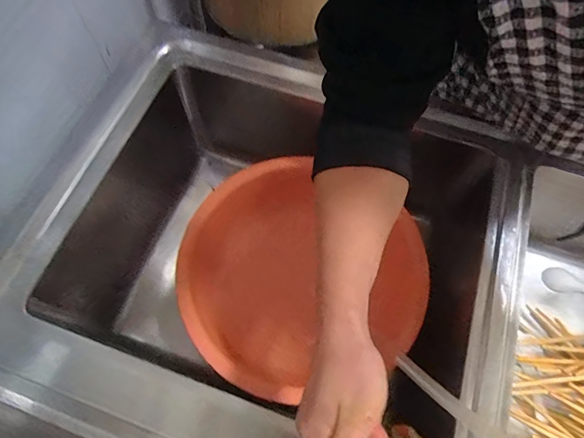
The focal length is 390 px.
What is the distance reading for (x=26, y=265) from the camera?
47.1 centimetres

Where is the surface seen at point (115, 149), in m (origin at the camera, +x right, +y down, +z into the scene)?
(-0.244, -0.096, 0.539)

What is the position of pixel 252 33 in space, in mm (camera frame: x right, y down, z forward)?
(-75, -356, 745)

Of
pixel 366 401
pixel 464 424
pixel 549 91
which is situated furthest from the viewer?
pixel 464 424

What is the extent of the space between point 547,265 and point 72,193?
76.6 centimetres

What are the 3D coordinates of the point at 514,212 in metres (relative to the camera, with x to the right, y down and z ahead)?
(0.283, -0.009, 0.495)

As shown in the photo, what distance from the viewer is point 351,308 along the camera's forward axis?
1.029ft

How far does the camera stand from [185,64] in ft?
2.068

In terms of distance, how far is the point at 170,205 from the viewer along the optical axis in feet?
2.453

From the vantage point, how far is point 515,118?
1.556 ft

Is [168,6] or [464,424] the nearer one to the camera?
[464,424]

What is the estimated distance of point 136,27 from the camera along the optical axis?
641 millimetres

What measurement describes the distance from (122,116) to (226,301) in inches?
12.41

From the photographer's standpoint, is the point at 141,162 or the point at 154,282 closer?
the point at 141,162

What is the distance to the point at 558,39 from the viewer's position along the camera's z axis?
0.822 feet

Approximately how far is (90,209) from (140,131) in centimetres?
13.7

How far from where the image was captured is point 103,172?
0.524m

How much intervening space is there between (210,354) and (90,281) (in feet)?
0.725

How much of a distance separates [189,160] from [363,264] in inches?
19.89

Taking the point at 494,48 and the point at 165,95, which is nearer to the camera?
the point at 494,48

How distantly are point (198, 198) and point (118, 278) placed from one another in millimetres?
217

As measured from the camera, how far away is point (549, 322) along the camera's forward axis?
0.638 m

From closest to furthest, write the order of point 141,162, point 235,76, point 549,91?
point 549,91 → point 141,162 → point 235,76
